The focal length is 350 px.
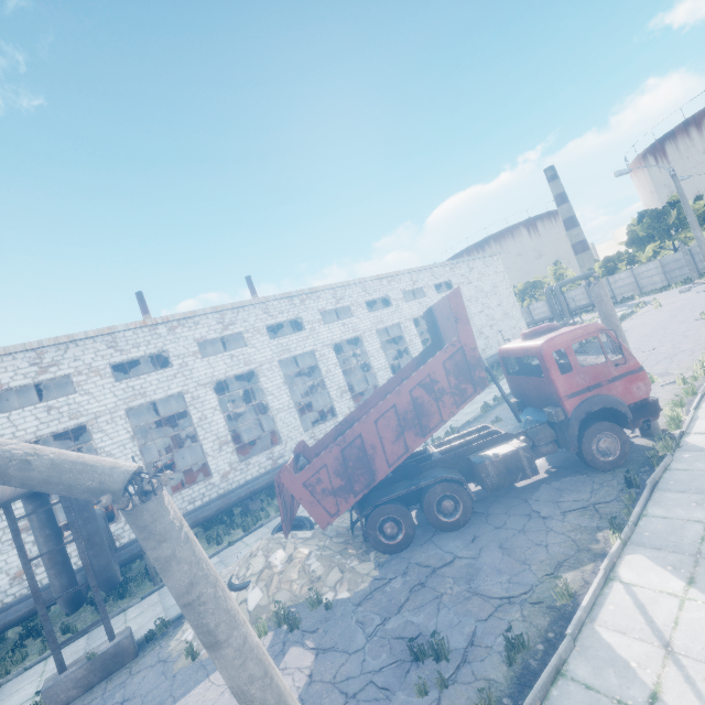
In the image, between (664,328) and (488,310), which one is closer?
(664,328)

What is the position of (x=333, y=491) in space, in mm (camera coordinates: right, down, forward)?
(-483, 3490, 8828)

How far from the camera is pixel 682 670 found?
4332 millimetres

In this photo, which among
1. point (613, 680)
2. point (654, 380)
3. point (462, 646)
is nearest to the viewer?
point (613, 680)

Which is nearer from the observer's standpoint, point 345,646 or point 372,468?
point 345,646

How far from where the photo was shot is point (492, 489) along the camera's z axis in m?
8.77

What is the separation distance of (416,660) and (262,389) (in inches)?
731

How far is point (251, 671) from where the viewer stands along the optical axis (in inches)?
129

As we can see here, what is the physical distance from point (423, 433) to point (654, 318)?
93.4ft

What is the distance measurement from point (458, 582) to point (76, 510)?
11509 mm

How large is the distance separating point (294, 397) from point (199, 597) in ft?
131

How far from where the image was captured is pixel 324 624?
7.39 meters

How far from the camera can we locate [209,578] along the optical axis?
3314mm

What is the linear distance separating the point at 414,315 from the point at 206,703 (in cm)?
2843

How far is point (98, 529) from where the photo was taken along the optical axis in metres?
11.3

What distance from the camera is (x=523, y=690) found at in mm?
4777

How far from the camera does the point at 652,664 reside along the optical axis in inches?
177

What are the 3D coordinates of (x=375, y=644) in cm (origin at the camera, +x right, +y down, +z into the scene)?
(41, 535, 645)

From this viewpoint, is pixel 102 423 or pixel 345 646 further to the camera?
pixel 102 423

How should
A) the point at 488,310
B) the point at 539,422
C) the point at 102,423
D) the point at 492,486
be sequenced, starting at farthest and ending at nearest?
1. the point at 488,310
2. the point at 102,423
3. the point at 539,422
4. the point at 492,486

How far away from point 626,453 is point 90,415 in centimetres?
2181

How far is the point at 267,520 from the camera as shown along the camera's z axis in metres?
14.7

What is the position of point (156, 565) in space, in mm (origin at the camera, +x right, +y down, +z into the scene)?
(-1765, 1924, 3182)
